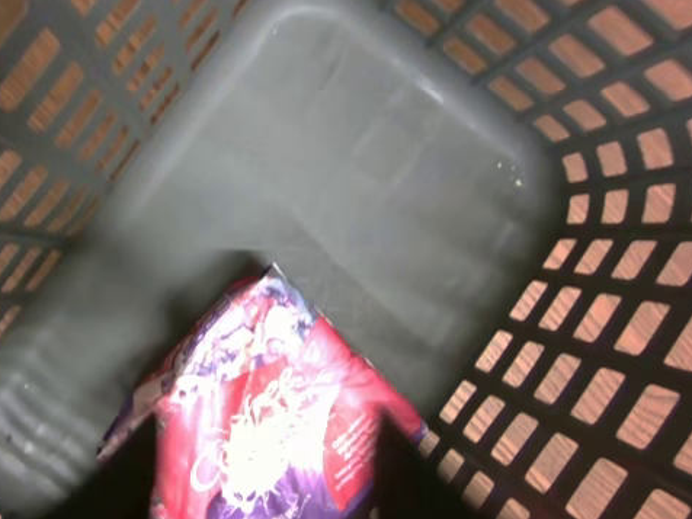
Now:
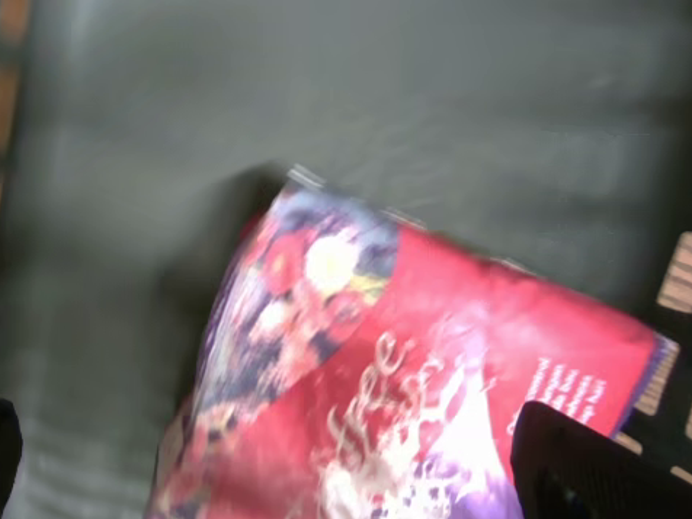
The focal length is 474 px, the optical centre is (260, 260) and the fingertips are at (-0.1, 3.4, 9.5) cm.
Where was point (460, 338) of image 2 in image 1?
[326, 386]
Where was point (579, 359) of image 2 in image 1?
[380, 420]
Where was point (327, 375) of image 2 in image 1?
[254, 378]
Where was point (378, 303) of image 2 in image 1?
[292, 351]
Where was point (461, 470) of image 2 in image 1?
[300, 456]
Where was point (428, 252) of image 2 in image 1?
[327, 335]
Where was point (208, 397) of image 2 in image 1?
[187, 370]
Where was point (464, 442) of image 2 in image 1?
[312, 441]
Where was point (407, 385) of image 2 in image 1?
[290, 400]
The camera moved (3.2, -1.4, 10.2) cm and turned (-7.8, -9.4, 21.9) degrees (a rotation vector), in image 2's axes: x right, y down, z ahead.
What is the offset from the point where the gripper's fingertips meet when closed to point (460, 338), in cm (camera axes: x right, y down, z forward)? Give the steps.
Match in image 1: (326, 386)
Lens distortion: small
Corrected for the turn = (326, 386) rotated by (7.8, 9.4, -21.9) degrees = (435, 275)
Disparity in y = 275 - 338 = -63 px
Pixels from centre = 275 - 260 = 15 px
Depth = (focal length * move down - pixels from centre * move ahead) / disparity = (474 * (-1.4) - 15 * 10.2) / (-63) = (-663.6 - 153) / (-63) = -816.6 / (-63) = 13.0 cm
Right of the camera = (x - centre x) * depth / focal length = (460 - 260) * 13.0 / 474 = 5.5 cm
Down from the camera = (y - centre y) * depth / focal length = (338 - 260) * 13.0 / 474 = 2.1 cm
Offset = (right, down, depth) - fingertips = (5.5, 2.1, 13.0) - (-0.1, 3.4, 9.5) = (5.6, -1.3, 3.5) cm
Between the fingers? no
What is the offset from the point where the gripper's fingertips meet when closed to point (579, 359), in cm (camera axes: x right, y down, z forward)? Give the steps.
Match in image 1: (380, 420)
Lens distortion: small
Corrected for the turn = (380, 420) rotated by (7.8, 9.4, -21.9) degrees = (502, 288)
Disparity in x = 502 - 579 = -77 px
Pixels from centre = 502 - 260 = 242 px
Depth = (focal length * move right - pixels from centre * move ahead) / disparity = (474 * 3.2 - 242 * 10.2) / (-77) = (1516.8 - 2468.4) / (-77) = -951.6 / (-77) = 12.4 cm
Right of the camera = (x - centre x) * depth / focal length = (579 - 260) * 12.4 / 474 = 8.3 cm
Down from the camera = (y - centre y) * depth / focal length = (359 - 260) * 12.4 / 474 = 2.6 cm
Offset = (right, down, depth) - fingertips = (8.3, 2.6, 12.4) - (-0.1, 3.4, 9.5) = (8.4, -0.8, 2.9) cm
Between the fingers? no
